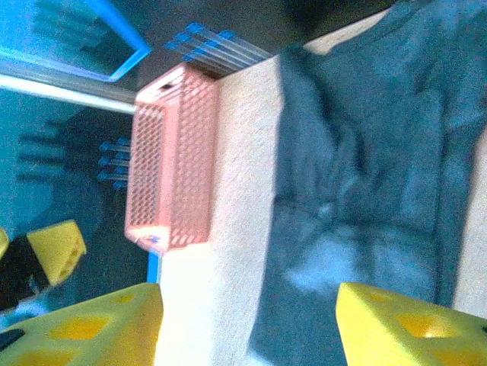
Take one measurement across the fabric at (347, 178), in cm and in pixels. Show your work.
True span ≈ 21.0 cm
Opposite edges: (277, 171), (468, 192)
Apparent span = √((468 - 277)² + (192 - 171)²) = 192 px
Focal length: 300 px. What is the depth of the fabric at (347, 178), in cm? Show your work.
Depth = focal length · true span / apparent span = 300 · 21.0 / 192 = 32.8 cm
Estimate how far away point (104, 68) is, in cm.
58.3
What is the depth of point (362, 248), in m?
0.30
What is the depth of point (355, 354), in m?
0.08
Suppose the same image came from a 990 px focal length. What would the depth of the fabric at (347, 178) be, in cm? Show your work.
Depth = focal length · true span / apparent span = 990 · 21.0 / 192 = 108.3 cm
